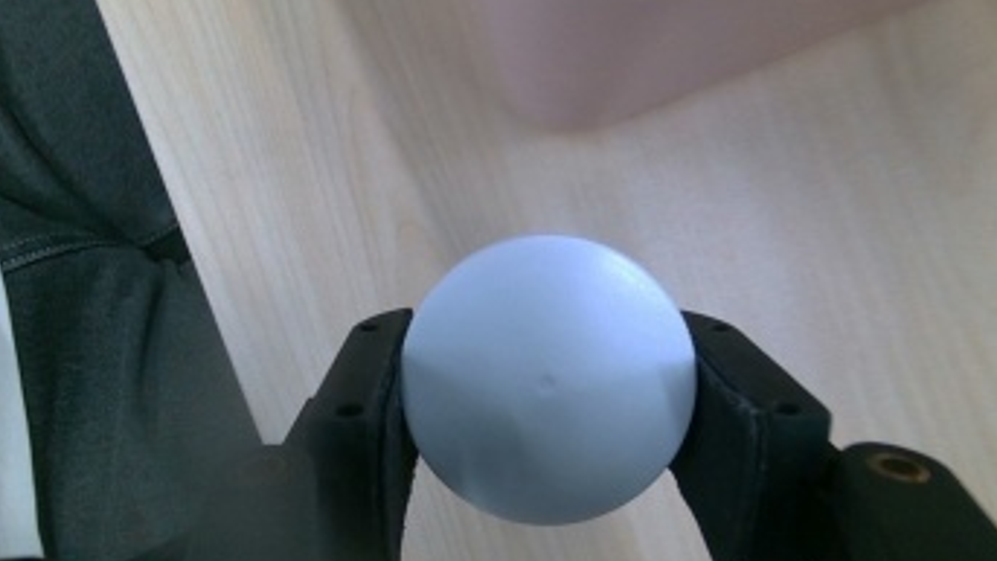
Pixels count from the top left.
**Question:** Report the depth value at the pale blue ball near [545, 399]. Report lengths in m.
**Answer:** Around 0.083 meters.

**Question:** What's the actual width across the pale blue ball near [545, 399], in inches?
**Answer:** Around 1.6 inches.

